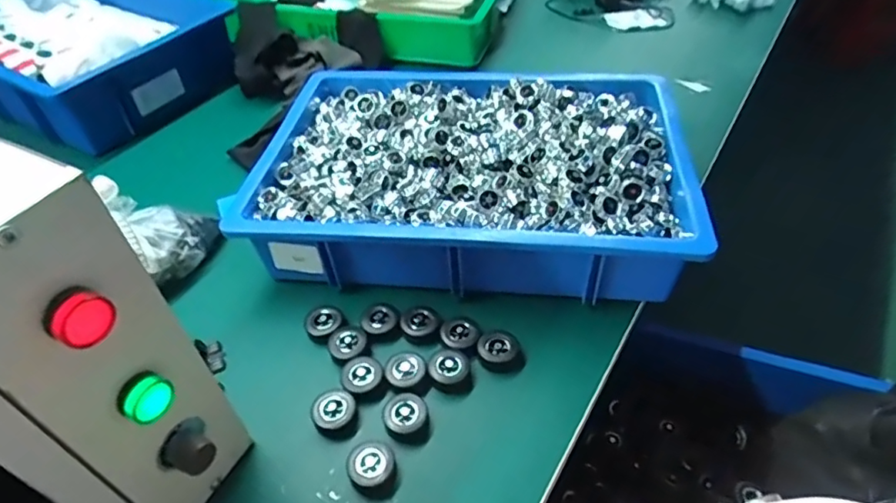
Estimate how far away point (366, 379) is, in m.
0.49
